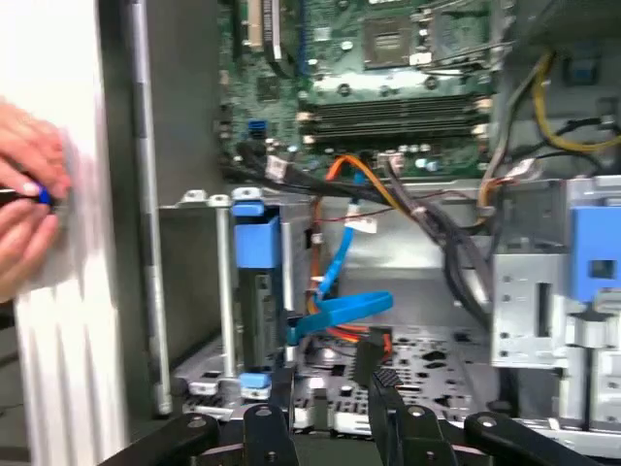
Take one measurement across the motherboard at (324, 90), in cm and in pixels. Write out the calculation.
Actual size: about 24.6 cm
Opposite edges: (221, 90), (493, 90)
Size in pixels = 493 - 221 = 272 px
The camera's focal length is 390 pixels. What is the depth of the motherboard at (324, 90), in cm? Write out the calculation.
Distance = focal length * actual size / size in pixels = 390 * 24.6 / 272 = 35.3 cm
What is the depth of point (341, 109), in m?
0.344
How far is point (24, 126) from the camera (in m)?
0.407
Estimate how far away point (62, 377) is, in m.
0.467
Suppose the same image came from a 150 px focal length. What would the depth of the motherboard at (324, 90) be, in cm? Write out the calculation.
Distance = focal length * actual size / size in pixels = 150 * 24.6 / 272 = 13.6 cm
